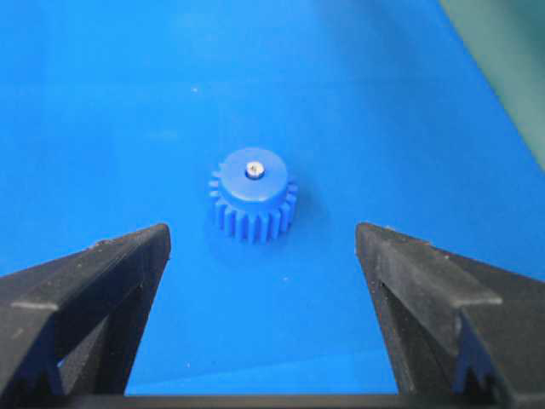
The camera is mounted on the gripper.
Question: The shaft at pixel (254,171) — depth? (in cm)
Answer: 38.4 centimeters.

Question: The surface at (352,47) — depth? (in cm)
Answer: 55.6 centimeters.

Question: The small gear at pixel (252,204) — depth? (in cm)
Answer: 37.5 centimeters.

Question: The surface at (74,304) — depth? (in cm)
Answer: 9.6 centimeters.

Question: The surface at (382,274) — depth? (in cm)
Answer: 13.4 centimeters.

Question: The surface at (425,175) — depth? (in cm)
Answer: 45.5 centimeters.

